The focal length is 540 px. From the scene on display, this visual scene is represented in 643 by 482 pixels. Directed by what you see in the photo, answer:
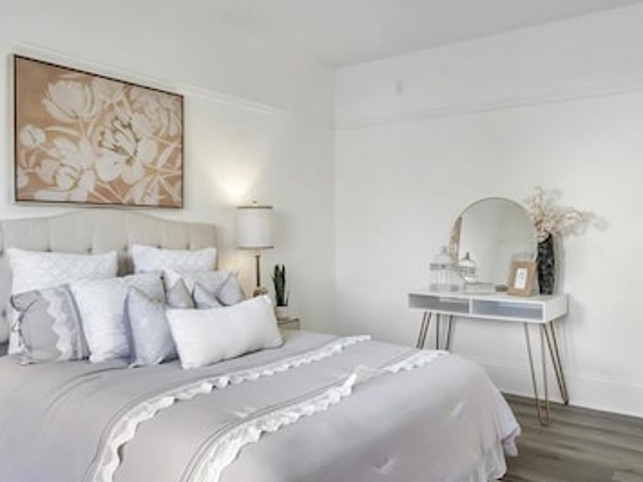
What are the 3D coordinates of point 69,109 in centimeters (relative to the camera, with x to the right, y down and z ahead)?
(-138, -73, 318)

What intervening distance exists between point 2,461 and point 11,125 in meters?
1.68

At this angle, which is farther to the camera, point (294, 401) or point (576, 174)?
point (576, 174)

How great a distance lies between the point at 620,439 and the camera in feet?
10.0

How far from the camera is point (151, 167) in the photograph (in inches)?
140

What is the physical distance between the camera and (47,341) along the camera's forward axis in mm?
2482

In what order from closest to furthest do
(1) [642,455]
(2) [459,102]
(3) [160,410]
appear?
(3) [160,410]
(1) [642,455]
(2) [459,102]

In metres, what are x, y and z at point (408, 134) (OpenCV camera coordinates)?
(0.75, -0.90, 4.57)

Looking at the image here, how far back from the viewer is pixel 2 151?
2957 mm

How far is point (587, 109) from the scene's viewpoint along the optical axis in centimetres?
363

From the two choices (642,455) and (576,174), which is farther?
(576,174)

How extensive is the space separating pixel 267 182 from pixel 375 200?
0.99m

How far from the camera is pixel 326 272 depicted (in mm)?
4947

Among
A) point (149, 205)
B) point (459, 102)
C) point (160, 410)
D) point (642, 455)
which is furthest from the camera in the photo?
point (459, 102)

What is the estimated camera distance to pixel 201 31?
3.87m

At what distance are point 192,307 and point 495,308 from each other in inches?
77.6

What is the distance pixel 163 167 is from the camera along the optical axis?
11.9ft

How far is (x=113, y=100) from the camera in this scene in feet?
11.1

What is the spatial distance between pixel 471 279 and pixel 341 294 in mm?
1369

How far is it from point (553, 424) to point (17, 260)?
3169mm

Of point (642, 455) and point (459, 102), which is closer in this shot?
point (642, 455)

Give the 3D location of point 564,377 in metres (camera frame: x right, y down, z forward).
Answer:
(1.74, 0.98, 3.73)

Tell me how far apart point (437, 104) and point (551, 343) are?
2068mm
